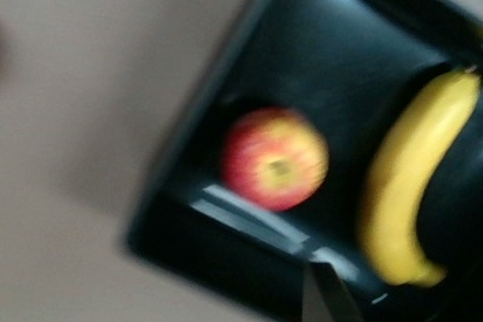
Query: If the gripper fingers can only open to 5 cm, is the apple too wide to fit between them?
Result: Yep.
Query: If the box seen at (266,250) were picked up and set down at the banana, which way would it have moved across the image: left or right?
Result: Right.
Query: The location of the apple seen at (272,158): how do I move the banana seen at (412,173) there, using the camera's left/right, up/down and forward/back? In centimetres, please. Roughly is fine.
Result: Left 11 cm, up 2 cm, back 3 cm.
